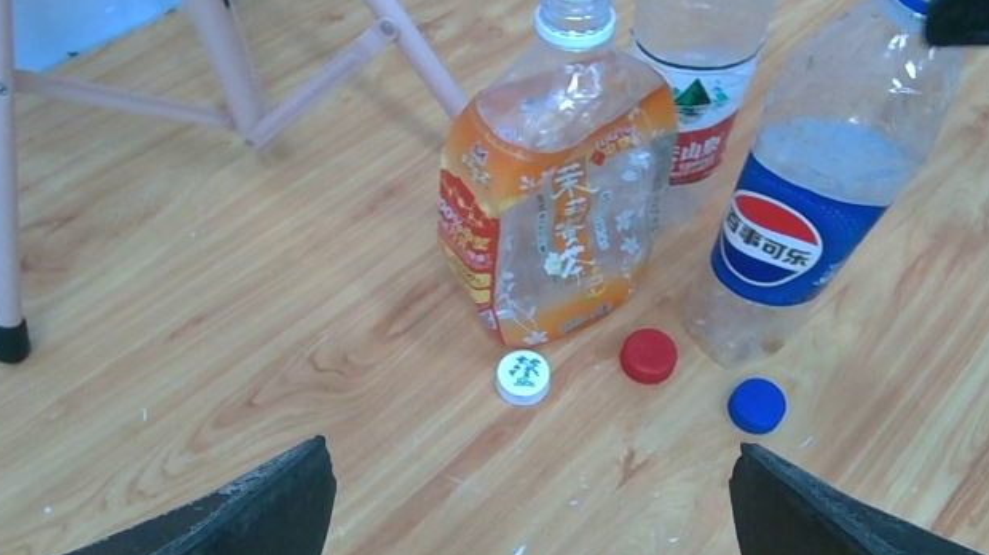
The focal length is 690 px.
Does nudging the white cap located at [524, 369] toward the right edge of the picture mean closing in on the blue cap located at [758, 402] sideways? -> yes
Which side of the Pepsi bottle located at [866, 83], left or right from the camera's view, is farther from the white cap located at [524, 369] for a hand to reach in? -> right
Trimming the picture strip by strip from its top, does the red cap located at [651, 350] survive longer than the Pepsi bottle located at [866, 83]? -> yes
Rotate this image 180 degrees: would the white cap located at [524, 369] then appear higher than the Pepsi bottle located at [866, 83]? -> yes
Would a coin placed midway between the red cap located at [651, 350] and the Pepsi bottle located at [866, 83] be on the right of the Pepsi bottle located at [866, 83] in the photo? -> no
